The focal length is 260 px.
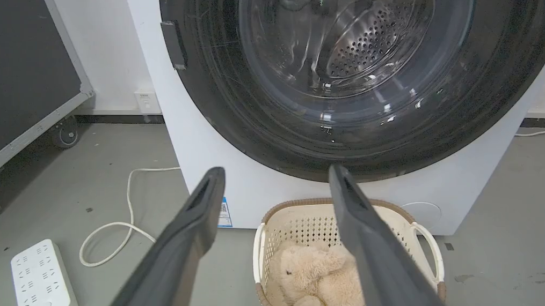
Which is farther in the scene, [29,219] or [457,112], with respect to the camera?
[29,219]

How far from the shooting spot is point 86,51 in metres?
0.984

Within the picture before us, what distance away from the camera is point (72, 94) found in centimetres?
99.0

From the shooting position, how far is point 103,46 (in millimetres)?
970

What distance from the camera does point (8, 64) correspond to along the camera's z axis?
0.754 metres

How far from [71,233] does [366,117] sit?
79.6 cm

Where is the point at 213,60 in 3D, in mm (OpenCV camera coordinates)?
(-84, -131, 379)

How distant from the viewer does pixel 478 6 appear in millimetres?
304

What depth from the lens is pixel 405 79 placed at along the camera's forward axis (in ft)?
1.354

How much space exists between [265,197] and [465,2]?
462 millimetres

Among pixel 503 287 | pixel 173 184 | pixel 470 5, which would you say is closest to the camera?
pixel 470 5

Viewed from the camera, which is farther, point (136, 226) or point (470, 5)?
point (136, 226)

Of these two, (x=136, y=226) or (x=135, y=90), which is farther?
(x=135, y=90)

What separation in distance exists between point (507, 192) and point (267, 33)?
2.661 ft

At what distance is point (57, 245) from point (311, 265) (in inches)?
26.08

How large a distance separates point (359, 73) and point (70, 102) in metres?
1.042

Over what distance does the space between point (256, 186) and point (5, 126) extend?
0.772m

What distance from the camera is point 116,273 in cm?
60.0

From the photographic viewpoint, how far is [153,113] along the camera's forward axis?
1.105m

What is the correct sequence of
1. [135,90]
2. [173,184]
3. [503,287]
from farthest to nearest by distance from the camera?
[135,90] > [173,184] > [503,287]

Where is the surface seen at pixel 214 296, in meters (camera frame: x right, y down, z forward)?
(-0.120, 0.299, 0.542)

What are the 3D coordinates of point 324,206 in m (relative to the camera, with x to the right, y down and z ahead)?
(0.106, 0.112, 0.539)

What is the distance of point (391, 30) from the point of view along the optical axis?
38.2cm
